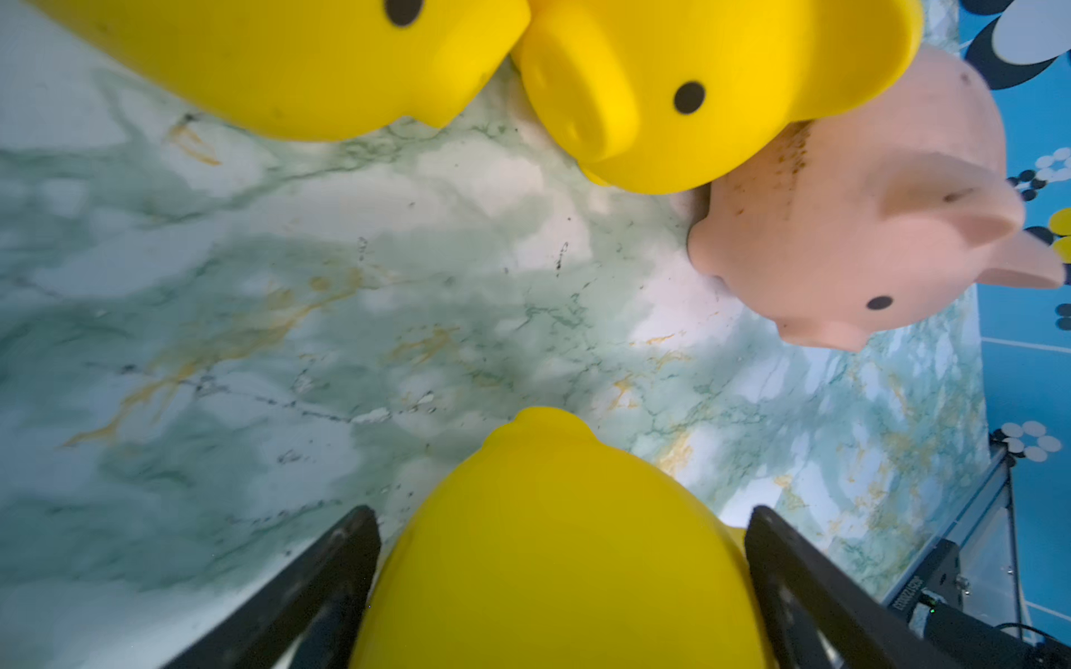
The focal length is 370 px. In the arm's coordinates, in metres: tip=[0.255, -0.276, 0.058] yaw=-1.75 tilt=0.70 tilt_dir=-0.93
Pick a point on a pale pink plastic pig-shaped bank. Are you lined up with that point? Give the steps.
Pale pink plastic pig-shaped bank: pixel (868, 214)
Going straight down, the gripper lands at: (487, 465)
Error right in the image: about 0.107 m
Error up in the image: about 0.081 m
Image right, in the arm's axes = (cos(yaw), sin(yaw)) = (cos(-1.75), sin(-1.75)) = (-0.178, -0.984)
Image up, in the arm's axes = (-sin(yaw), cos(yaw)) = (0.984, -0.178)
Move = error right * image right + error up * image up = 0.107 * (-0.178, -0.984) + 0.081 * (0.984, -0.178) = (0.061, -0.120) m
Goal = tip + move = (0.255, -0.276) + (0.061, -0.120) = (0.316, -0.396) m
Length of the move = sqrt(0.061^2 + (-0.120)^2) = 0.135 m
Lined up (within 0.02 m)? 0.135 >= 0.02, so no
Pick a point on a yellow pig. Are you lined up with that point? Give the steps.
Yellow pig: pixel (664, 87)
Going straight down, the gripper lands at: (487, 465)
Error right in the image: about 0.024 m
Error up in the image: about 0.104 m
Image right, in the arm's axes = (cos(yaw), sin(yaw)) = (cos(-1.75), sin(-1.75)) = (-0.178, -0.984)
Image up, in the arm's axes = (-sin(yaw), cos(yaw)) = (0.984, -0.178)
Move = error right * image right + error up * image up = 0.024 * (-0.178, -0.984) + 0.104 * (0.984, -0.178) = (0.098, -0.042) m
Goal = tip + move = (0.255, -0.276) + (0.098, -0.042) = (0.353, -0.318) m
Length of the move = sqrt(0.098^2 + (-0.042)^2) = 0.107 m
Lined up (within 0.02 m)? 0.107 >= 0.02, so no
